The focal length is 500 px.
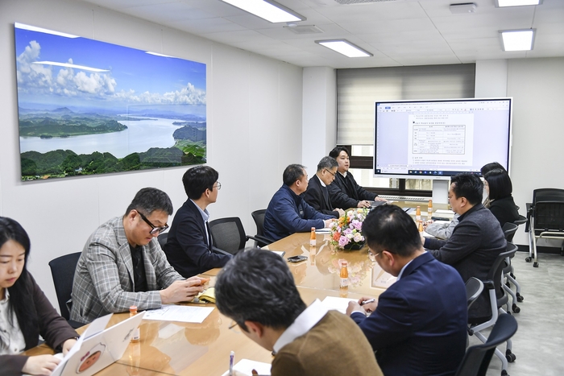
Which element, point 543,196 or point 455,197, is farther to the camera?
point 543,196

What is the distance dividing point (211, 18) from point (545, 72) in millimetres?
5402

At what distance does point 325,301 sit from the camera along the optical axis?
2883 millimetres

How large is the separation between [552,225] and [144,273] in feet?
19.7

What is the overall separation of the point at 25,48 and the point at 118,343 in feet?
9.07

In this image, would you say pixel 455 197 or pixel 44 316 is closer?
pixel 44 316

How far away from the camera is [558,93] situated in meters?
7.53

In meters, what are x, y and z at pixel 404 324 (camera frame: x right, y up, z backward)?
(0.48, -0.54, -1.97)

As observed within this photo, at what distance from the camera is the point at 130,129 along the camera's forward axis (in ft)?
16.1

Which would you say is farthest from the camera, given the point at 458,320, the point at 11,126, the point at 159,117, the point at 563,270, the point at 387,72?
the point at 387,72

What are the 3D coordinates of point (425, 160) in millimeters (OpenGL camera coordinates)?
(2210, 423, -7711)

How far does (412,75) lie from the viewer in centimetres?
838

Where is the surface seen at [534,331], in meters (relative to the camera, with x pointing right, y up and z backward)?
(2.34, -1.33, -4.62)

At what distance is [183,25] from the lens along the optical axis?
205 inches

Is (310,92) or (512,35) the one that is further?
(310,92)

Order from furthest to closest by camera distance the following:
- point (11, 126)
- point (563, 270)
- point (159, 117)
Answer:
point (563, 270), point (159, 117), point (11, 126)

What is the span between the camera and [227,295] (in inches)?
56.5

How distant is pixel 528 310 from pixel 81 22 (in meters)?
5.14

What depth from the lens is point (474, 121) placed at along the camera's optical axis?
24.3ft

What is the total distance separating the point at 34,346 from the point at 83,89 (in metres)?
2.65

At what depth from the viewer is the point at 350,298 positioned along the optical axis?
2.97 m

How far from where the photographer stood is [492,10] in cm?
453

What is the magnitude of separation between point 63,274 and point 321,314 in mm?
2050
